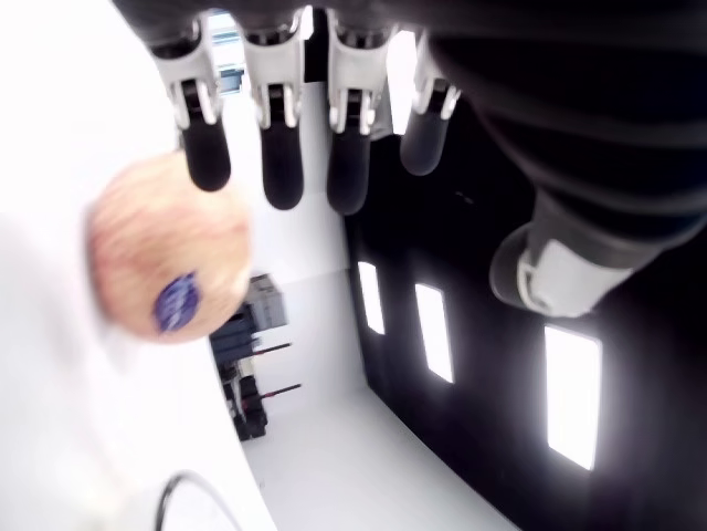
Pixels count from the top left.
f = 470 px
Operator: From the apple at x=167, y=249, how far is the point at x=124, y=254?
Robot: 1.7 centimeters
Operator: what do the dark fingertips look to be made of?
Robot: black rubber or plastic
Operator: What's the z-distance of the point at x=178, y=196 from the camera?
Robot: 16.9 centimeters
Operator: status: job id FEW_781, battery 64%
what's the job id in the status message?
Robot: FEW_781
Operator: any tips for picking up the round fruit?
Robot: grip gently so it doesn't bruise
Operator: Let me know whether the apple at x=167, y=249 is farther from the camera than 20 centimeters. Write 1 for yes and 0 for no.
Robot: 0
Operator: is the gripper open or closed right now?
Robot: open
